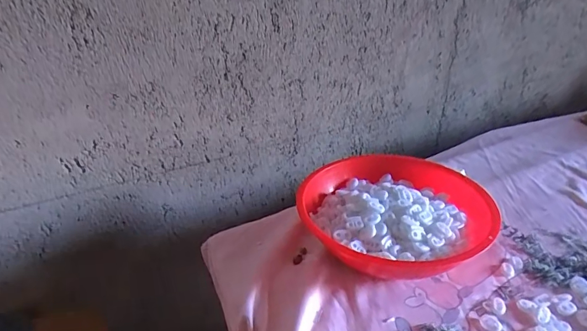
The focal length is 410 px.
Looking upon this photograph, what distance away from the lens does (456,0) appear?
2.907 feet

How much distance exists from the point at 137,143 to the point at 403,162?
432 mm

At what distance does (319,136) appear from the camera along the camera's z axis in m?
0.866

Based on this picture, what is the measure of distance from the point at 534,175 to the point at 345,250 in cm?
44.2

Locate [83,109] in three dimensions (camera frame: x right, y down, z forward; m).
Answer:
(-0.313, -0.083, 0.605)

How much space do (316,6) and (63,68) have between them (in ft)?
1.399

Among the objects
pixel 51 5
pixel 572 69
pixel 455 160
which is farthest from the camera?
pixel 572 69

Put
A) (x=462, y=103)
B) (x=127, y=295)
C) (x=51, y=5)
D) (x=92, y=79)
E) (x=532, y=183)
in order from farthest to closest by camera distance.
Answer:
(x=462, y=103) > (x=127, y=295) > (x=532, y=183) > (x=92, y=79) > (x=51, y=5)

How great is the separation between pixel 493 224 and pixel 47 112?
617 mm

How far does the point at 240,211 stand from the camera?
847 mm

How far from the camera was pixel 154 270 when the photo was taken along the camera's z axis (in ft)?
2.809

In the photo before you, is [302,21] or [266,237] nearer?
[266,237]

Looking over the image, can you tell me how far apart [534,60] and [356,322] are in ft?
3.303

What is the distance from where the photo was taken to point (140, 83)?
0.631 m

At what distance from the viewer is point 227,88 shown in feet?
2.345

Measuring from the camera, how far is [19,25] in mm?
529

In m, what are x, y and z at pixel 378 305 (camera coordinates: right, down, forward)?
(0.098, 0.163, 0.471)

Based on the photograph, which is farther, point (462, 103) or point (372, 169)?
point (462, 103)

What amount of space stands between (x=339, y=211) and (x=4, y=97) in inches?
18.79

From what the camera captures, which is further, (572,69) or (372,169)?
(572,69)

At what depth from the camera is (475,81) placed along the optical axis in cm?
103.2

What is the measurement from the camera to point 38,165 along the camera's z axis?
60.8cm

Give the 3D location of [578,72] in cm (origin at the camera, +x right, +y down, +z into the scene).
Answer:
(88.0, -28.8, 125.4)
